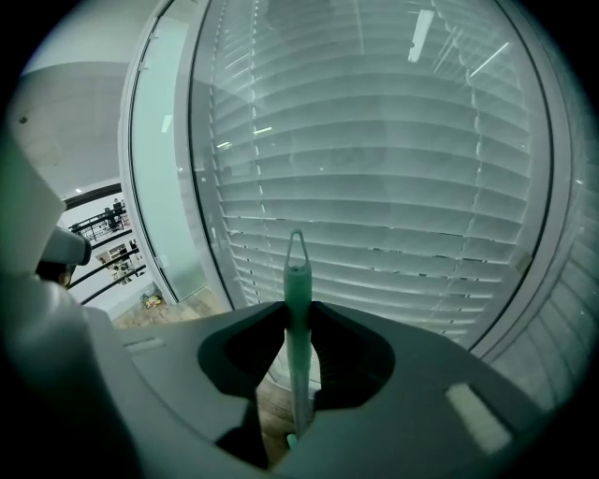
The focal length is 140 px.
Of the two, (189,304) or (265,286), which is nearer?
(265,286)

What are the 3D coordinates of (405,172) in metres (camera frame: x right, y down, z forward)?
(0.084, -0.050, 0.091)

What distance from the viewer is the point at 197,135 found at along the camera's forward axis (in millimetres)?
141

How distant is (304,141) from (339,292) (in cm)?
16.2

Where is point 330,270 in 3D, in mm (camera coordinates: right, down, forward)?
(34, 39, 150)

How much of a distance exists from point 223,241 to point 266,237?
0.269 feet

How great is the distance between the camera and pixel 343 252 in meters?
0.14

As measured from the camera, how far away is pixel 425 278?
109 millimetres

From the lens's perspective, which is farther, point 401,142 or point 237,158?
point 237,158

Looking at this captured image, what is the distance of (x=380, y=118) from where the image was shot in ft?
0.27

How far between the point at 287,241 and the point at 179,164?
197 millimetres

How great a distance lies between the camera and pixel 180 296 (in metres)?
0.85

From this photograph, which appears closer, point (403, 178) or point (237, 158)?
point (403, 178)

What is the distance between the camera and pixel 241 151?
142 millimetres

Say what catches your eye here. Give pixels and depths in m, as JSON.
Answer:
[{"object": "pale green handle", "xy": [296, 327], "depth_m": 0.098}]

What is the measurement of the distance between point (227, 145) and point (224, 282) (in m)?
0.21

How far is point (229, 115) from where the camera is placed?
130 millimetres

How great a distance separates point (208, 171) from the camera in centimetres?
16.4
